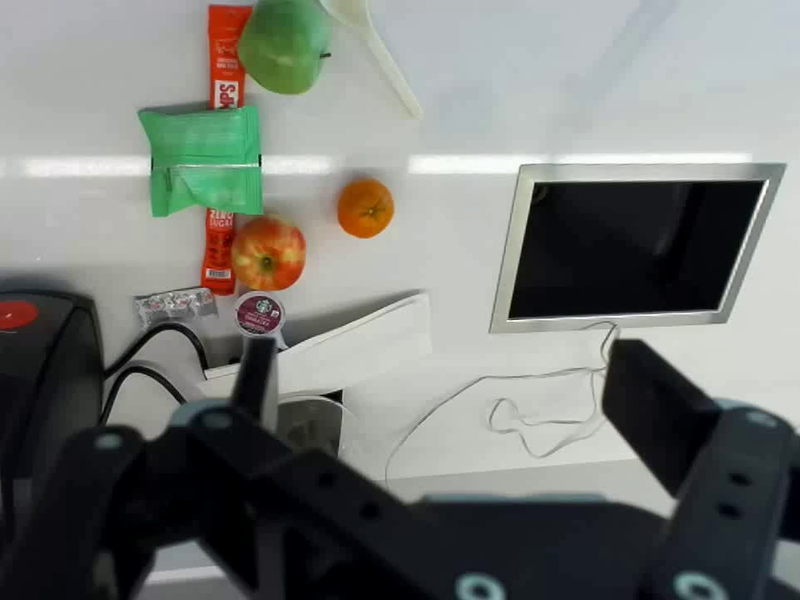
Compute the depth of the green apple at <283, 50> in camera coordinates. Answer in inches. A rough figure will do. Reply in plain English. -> The camera sees the green apple at <283, 50> at a depth of 18 in.
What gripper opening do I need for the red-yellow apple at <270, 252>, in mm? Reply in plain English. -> From the image, the width of the red-yellow apple at <270, 252> is estimated at 63 mm.
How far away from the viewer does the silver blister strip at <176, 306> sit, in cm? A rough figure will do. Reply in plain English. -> The silver blister strip at <176, 306> appears at a camera distance of 59 cm.
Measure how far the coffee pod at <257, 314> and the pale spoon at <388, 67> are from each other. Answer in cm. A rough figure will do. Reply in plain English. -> The distance from the coffee pod at <257, 314> to the pale spoon at <388, 67> is 24 cm.
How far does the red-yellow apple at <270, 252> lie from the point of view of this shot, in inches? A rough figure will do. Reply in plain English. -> The distance between the lens and the red-yellow apple at <270, 252> is 21 in.
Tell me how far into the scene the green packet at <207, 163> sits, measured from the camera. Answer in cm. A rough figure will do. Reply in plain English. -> Looking through the camera, the green packet at <207, 163> is about 51 cm away.
